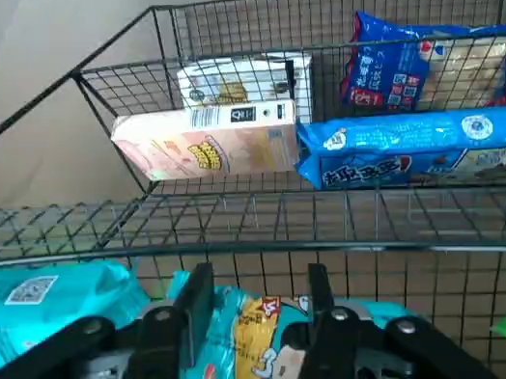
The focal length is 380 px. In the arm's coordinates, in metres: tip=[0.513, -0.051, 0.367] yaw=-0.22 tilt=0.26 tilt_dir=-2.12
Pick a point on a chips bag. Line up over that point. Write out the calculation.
Chips bag: at (253, 337)
Going straight down, the gripper lands at: (290, 141)
Offset right in the picture ≈ -0.002 m
Offset up in the picture ≈ -0.018 m
Picture right, in the arm's axes = (cos(yaw), sin(yaw)) = (cos(-0.22), sin(-0.22)) = (0.976, -0.218)
Picture up, in the arm's axes = (-sin(yaw), cos(yaw)) = (0.218, 0.976)
Move = offset right * picture right + offset up * picture up = -0.002 * (0.976, -0.218) + (-0.018) * (0.218, 0.976) = (-0.006, -0.017) m
New position = tip + move = (0.513, -0.051) + (-0.006, -0.017) = (0.507, -0.068) m
Distance to move = sqrt((-0.006)^2 + (-0.017)^2) = 0.018 m
Already lined up (within 0.02 m)? 0.018 < 0.02, so yes
